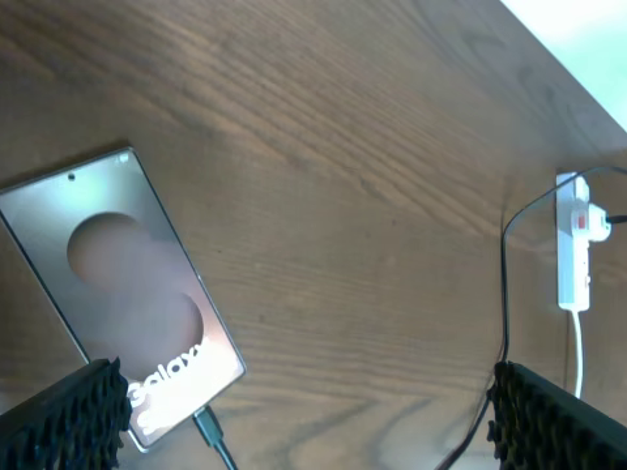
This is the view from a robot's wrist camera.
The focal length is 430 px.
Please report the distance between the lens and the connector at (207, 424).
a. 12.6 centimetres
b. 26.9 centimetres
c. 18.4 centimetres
b
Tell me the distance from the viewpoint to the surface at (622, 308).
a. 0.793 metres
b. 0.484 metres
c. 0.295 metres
a
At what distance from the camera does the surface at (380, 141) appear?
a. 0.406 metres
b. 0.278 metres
a
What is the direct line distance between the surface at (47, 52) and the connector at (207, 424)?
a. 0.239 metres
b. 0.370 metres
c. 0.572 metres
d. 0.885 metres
a
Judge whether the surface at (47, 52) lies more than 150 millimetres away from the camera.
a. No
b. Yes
b
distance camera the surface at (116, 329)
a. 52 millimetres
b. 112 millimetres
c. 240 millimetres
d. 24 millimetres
c
